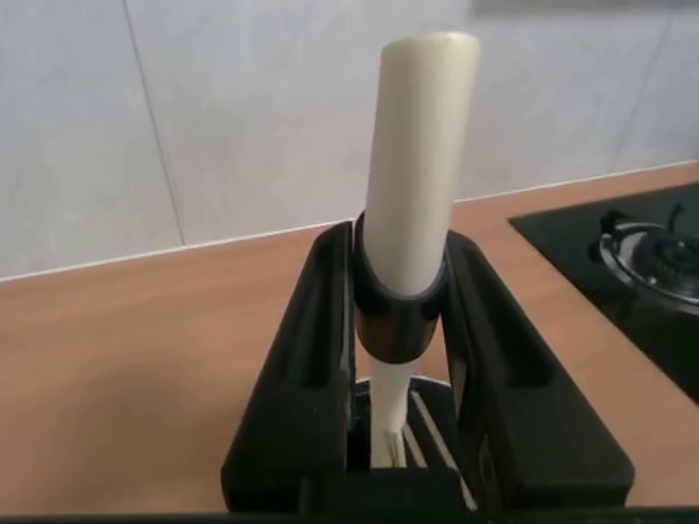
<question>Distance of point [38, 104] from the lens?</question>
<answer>approx. 0.540m</answer>
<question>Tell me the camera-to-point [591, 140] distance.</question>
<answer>approx. 0.841m</answer>
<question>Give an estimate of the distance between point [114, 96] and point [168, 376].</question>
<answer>approx. 0.333m</answer>
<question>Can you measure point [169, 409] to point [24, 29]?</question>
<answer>approx. 0.421m</answer>
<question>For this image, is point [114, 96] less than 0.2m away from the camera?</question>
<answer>no</answer>
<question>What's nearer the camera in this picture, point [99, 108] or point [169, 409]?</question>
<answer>point [169, 409]</answer>
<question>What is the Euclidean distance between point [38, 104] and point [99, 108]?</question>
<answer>approx. 0.062m</answer>
